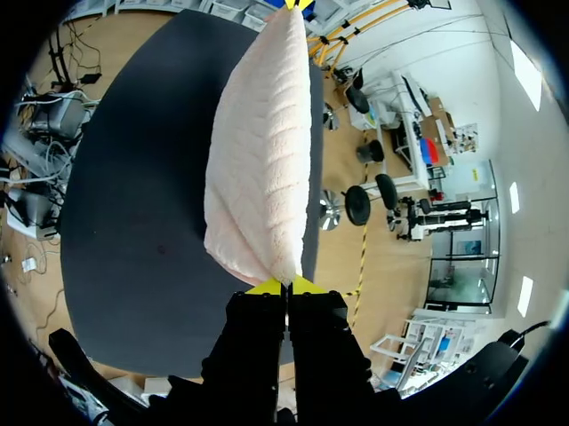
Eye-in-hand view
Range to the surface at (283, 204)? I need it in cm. 11 centimeters.
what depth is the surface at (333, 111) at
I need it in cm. It's roughly 176 centimeters from the lens.
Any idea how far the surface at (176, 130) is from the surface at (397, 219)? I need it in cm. Straight line: 260 centimeters.
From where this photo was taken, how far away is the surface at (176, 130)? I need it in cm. Approximately 34 centimeters.
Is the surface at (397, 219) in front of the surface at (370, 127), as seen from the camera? no
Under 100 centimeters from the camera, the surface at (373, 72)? no
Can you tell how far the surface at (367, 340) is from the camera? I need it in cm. The surface at (367, 340) sits about 186 centimeters away.
